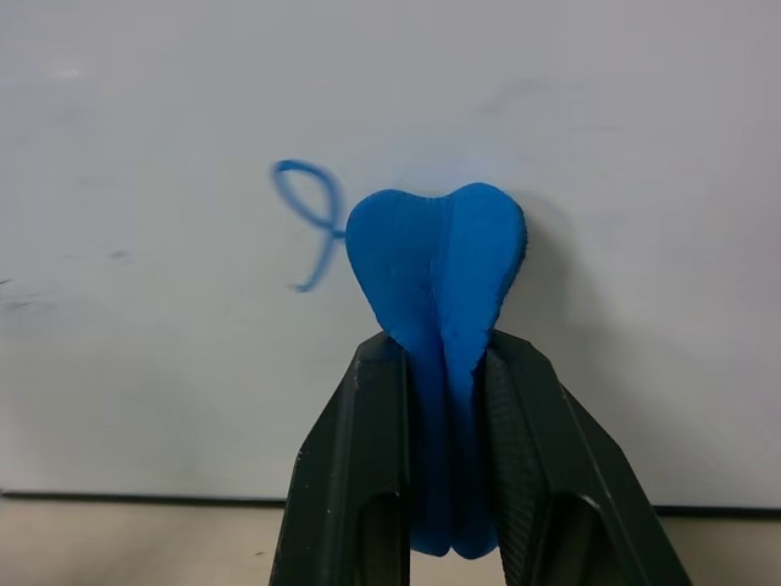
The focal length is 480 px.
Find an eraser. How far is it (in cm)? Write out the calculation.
Position in the image: (438, 264)
Edges: (436, 198), (436, 556)
Size in the image = 556 − 198 = 358 px
Physical size ≈ 6.3 cm
Depth = focal length × physical size ÷ size in the image = 480 × 6.3 ÷ 358 = 8.4 cm
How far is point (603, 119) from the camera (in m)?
0.09
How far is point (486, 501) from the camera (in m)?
0.08
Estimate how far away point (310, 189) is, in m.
0.10
